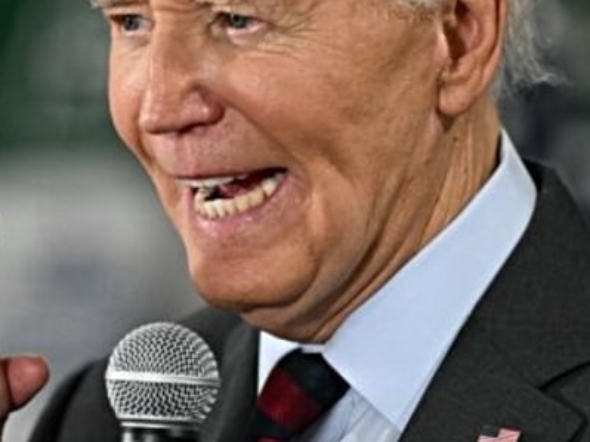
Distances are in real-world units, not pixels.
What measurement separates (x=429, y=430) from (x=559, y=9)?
2.40 meters

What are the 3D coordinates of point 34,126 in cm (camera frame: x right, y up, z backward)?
(-40, 14, -665)

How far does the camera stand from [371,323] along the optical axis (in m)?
4.41

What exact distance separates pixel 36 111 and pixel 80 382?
1.51 meters

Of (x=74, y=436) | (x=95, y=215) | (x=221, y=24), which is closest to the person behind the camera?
(x=221, y=24)

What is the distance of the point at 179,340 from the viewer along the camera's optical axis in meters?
3.90

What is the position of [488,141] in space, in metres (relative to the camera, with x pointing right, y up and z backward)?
(0.20, 0.08, -4.56)

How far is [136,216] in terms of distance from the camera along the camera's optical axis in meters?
6.59

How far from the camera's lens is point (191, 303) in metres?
6.67

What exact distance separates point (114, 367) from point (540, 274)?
0.69m

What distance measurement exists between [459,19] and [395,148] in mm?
166

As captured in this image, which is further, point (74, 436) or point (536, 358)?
point (74, 436)

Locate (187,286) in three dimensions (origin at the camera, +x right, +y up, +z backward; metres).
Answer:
(-0.16, -0.10, -6.63)

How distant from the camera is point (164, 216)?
655cm

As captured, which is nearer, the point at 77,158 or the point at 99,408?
the point at 99,408

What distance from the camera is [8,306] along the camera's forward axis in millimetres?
6643

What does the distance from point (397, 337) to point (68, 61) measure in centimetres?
232

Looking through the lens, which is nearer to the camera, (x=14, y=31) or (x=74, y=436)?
(x=74, y=436)

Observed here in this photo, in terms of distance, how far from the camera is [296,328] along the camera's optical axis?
4.49 meters

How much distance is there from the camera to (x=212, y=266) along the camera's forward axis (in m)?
4.29

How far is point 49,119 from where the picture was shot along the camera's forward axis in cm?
665

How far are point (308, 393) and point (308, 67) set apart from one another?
1.42 feet

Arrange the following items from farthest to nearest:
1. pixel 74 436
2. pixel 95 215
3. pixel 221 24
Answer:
pixel 95 215
pixel 74 436
pixel 221 24
